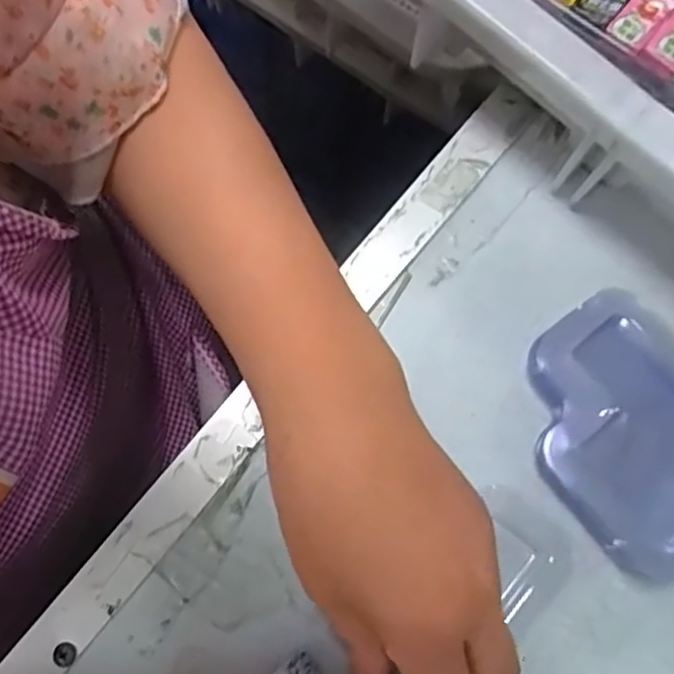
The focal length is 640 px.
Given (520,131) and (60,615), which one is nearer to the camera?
(60,615)

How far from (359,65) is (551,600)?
427mm

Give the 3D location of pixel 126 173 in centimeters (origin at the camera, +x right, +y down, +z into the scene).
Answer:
(-8.9, -6.7, 26.7)

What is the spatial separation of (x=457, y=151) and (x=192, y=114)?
138mm

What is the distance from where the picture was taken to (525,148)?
34.2 centimetres

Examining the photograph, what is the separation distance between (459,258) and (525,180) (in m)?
0.054

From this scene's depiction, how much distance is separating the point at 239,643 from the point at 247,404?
10.6 centimetres

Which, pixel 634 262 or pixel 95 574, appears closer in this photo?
pixel 95 574

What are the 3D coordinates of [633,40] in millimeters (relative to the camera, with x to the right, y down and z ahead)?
(115, -115, 280)

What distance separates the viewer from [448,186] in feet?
1.090

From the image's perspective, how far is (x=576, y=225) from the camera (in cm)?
33.5

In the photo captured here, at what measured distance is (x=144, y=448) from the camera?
356 mm

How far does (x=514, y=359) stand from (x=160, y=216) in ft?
0.559

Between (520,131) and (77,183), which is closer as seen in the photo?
(77,183)

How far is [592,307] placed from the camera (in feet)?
0.967

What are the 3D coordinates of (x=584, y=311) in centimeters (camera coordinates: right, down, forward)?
(10.5, -0.9, 29.3)

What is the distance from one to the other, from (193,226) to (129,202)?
0.038 meters

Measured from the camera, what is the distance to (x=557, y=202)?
1.107 feet

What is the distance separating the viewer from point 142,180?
0.869ft

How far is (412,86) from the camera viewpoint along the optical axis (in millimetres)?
517

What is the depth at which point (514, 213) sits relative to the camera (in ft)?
1.091
